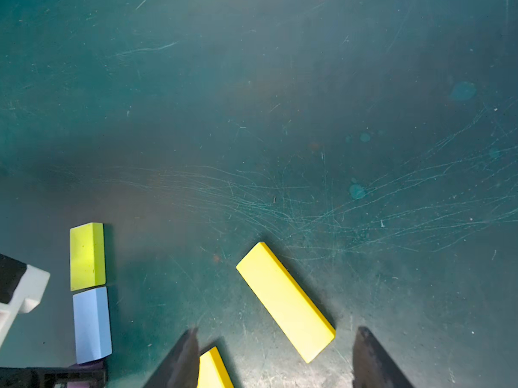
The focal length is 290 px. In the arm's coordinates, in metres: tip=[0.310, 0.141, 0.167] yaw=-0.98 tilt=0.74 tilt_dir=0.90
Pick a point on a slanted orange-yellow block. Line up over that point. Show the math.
Slanted orange-yellow block: at (296, 315)
Spot straight below the gripper: (319, 302)
Offset right in the image ≈ -0.017 m
Offset up in the image ≈ -0.009 m
Image right, in the arm's axes = (cos(yaw), sin(yaw)) = (cos(-0.98), sin(-0.98)) = (0.557, -0.830)
Image up, in the arm's axes = (-sin(yaw), cos(yaw)) = (0.830, 0.557)
Move = offset right · image right + offset up · image up = -0.017 · (0.557, -0.830) + (-0.009) · (0.830, 0.557) = (-0.017, 0.009) m
Target = tip + move = (0.310, 0.141) + (-0.017, 0.009) = (0.293, 0.150) m
Length of the move = √((-0.017)² + 0.009²) = 0.019 m
Lined up to begin with (within 0.02 m)? 0.019 < 0.02, so yes
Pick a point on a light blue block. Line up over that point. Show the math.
Light blue block: at (91, 309)
Spot straight below the gripper: (319, 302)
Offset right in the image ≈ -0.221 m
Offset up in the image ≈ -0.014 m
Image right, in the arm's axes = (cos(yaw), sin(yaw)) = (cos(-0.98), sin(-0.98)) = (0.557, -0.830)
Image up, in the arm's axes = (-sin(yaw), cos(yaw)) = (0.830, 0.557)
Move = offset right · image right + offset up · image up = -0.221 · (0.557, -0.830) + (-0.014) · (0.830, 0.557) = (-0.135, 0.176) m
Target = tip + move = (0.310, 0.141) + (-0.135, 0.176) = (0.175, 0.317) m
Length of the move = √((-0.135)² + 0.176²) = 0.222 m
Lined up to begin with (within 0.02 m)? 0.222 ≥ 0.02, so no
